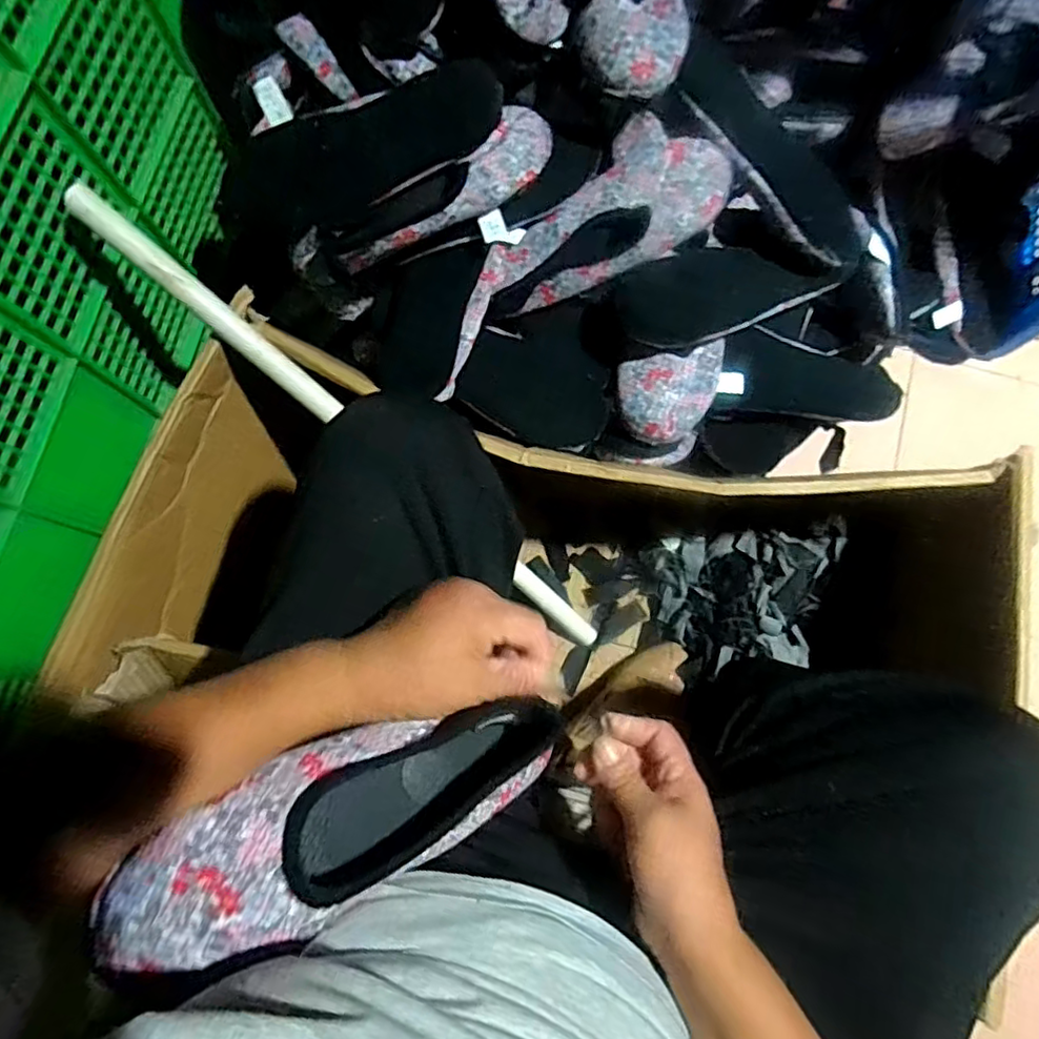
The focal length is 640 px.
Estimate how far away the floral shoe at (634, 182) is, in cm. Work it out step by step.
Opposite edges: (437, 400), (715, 144)
Physical size across the view ≈ 35.8 cm
Apparent size = √((715 - 437)² + (400 - 144)²) = 378 px
Depth = focal length · physical size / apparent size = 640 · 35.8 / 378 = 60.6 cm
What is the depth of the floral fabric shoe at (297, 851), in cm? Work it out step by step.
Opposite edges: (100, 976), (538, 699)
Physical size across the view ≈ 27.6 cm
Apparent size = √((538 - 100)² + (976 - 699)²) = 518 px
Depth = focal length · physical size / apparent size = 640 · 27.6 / 518 = 34.1 cm
